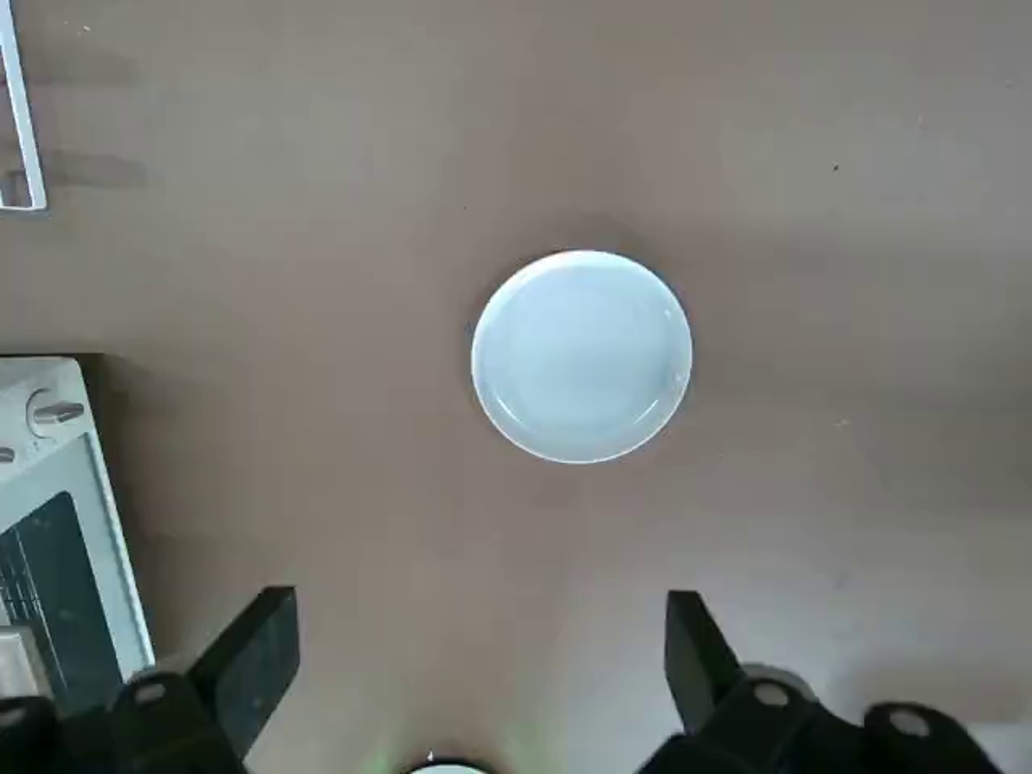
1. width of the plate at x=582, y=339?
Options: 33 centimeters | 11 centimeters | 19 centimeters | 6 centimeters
19 centimeters
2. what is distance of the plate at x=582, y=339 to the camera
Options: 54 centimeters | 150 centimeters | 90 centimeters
54 centimeters
